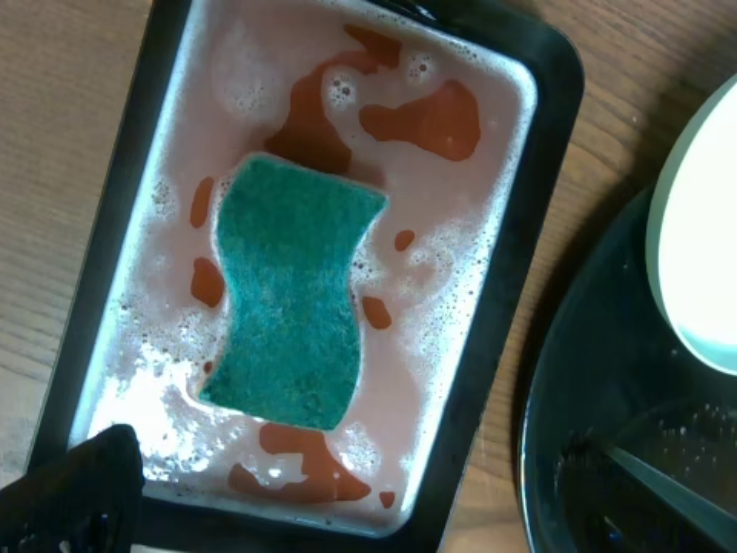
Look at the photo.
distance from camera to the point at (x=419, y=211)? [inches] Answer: 10.0 inches.
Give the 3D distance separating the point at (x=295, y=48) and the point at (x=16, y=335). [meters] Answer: 0.188 meters.
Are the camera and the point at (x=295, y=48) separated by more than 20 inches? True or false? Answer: False.
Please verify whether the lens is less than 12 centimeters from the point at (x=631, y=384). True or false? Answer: False.
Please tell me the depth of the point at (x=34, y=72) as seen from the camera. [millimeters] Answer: 218 millimeters.
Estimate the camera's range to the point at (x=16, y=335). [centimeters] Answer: 22.6 centimeters.
